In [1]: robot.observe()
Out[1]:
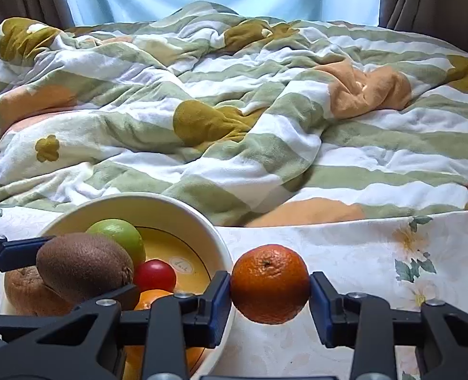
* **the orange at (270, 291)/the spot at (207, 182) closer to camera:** The orange at (270, 291)
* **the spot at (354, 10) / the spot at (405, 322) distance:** 1393 millimeters
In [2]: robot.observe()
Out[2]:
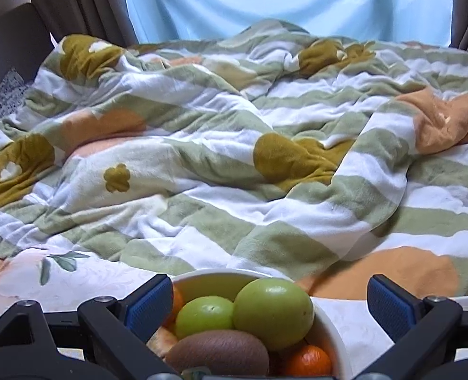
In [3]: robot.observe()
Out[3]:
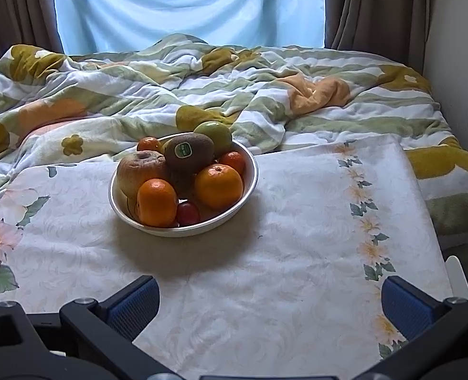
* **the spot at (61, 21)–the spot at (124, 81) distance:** 819 millimeters
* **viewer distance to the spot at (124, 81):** 1056 millimeters
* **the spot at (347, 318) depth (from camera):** 321 millimeters
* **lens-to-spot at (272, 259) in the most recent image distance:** 385 millimeters
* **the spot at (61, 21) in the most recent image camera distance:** 1468 millimeters
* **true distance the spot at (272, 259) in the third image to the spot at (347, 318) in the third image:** 106 millimeters
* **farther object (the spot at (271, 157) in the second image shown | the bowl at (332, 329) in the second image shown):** The spot at (271, 157) in the second image shown
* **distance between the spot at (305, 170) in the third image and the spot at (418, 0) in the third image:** 1149 millimeters
